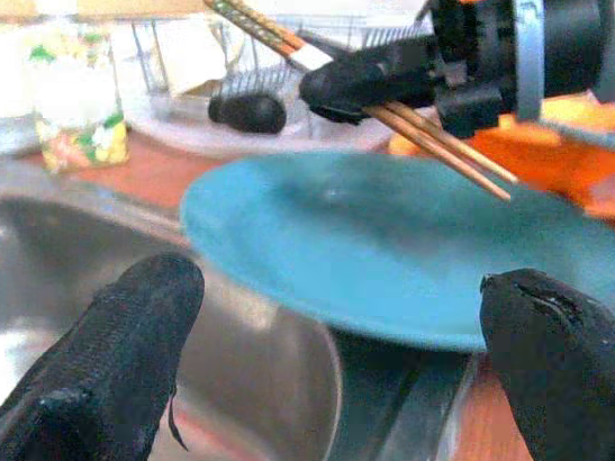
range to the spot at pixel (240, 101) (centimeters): 43
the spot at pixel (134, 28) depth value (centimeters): 57
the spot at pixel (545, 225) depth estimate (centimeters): 27
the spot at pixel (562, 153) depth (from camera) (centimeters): 33
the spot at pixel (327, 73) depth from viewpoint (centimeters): 21
